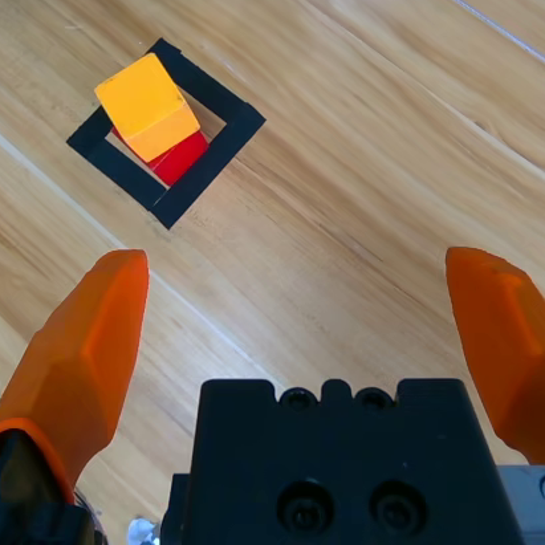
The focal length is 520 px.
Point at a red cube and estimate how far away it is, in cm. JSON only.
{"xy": [178, 153], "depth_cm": 32.7}
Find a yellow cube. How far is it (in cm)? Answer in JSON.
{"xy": [147, 105], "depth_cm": 28.3}
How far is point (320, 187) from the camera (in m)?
0.352
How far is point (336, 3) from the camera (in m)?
0.373
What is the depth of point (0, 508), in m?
0.072
